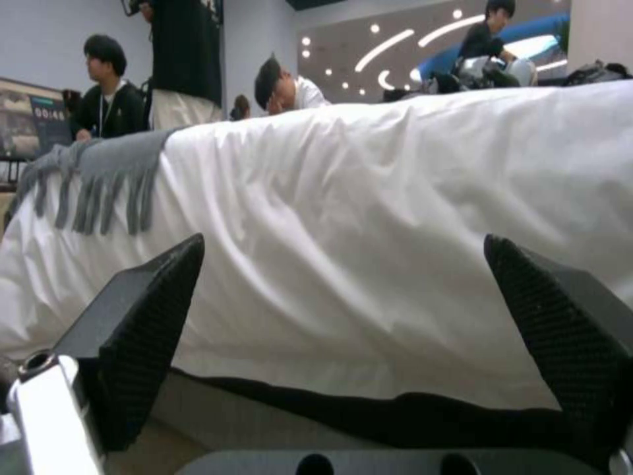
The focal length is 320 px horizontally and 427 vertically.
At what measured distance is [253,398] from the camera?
0.461 meters

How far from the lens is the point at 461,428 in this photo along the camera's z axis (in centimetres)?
31.7

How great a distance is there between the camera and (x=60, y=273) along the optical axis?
544 mm

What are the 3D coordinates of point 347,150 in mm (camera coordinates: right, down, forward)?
(30, -67, 332)

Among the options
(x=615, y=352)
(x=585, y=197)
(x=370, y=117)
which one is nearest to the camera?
(x=615, y=352)

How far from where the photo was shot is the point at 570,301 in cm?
8.0

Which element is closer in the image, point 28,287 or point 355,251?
point 355,251

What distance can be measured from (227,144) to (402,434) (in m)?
0.329

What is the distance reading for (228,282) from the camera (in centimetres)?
38.9

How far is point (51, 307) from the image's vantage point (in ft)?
1.825

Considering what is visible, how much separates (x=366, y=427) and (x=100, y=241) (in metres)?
0.448

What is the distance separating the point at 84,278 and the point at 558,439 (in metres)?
0.635

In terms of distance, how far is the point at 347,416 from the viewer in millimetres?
379

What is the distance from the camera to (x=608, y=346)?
0.230 ft

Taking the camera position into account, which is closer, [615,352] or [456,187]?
[615,352]

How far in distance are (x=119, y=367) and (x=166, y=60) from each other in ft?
4.166

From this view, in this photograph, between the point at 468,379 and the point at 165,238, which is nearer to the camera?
the point at 468,379

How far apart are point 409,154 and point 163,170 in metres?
0.339

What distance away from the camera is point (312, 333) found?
1.114ft

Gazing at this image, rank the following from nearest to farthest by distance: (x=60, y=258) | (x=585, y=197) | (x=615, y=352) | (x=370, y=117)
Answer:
(x=615, y=352) → (x=585, y=197) → (x=370, y=117) → (x=60, y=258)

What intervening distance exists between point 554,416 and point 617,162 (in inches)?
6.29

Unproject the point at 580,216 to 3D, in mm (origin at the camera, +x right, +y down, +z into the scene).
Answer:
(190, -11, 233)

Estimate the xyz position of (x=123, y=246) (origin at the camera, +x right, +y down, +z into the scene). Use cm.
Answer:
(-28.9, 1.1, 47.8)
